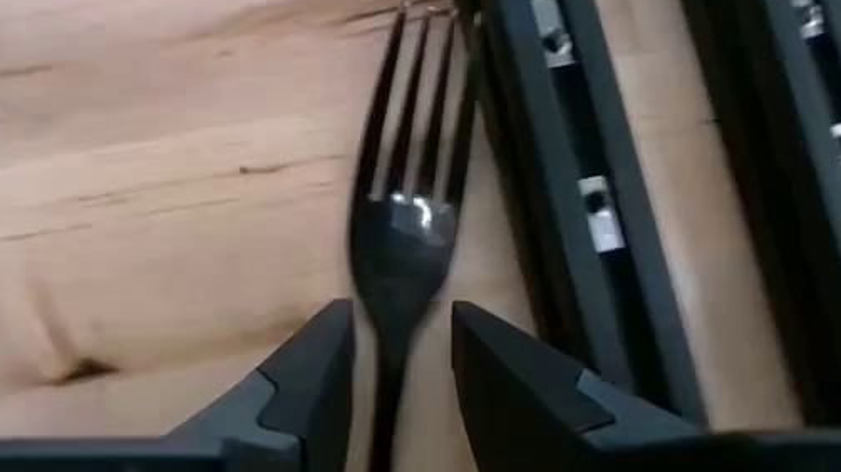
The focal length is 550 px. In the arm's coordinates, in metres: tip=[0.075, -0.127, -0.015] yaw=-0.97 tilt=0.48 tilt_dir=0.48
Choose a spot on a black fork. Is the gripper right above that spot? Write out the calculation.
Black fork: pixel (407, 245)
Spot straight below the gripper: (408, 318)
Gap right in the picture ≈ -0.001 m
Gap up in the picture ≈ 0.015 m
Picture right, in the arm's axes = (cos(yaw), sin(yaw)) = (cos(-0.97), sin(-0.97)) = (0.565, -0.825)
Picture up, in the arm's axes = (-sin(yaw), cos(yaw)) = (0.825, 0.565)
Move = gap right * picture right + gap up * picture up = -0.001 * (0.565, -0.825) + 0.015 * (0.825, 0.565) = (0.012, 0.009) m
New position = tip + move = (0.075, -0.127) + (0.012, 0.009) = (0.087, -0.118) m
Length of the move = sqrt(0.012^2 + 0.009^2) = 0.015 m
Lined up (within 0.02 m)? 0.015 < 0.02, so yes
